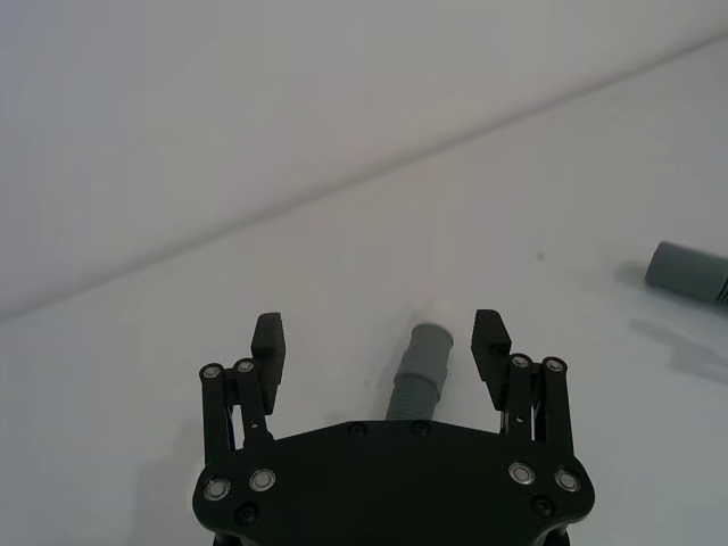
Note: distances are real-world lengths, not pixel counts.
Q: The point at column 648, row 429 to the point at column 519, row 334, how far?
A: Close to 0.084 m.
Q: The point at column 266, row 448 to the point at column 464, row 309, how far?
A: Close to 0.213 m.
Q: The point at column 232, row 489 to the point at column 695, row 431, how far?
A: Close to 0.243 m.
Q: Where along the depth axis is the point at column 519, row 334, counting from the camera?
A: Somewhere near 0.283 m.
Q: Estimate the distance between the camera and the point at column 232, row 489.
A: 0.103 m or so.
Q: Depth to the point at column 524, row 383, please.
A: Around 0.140 m.
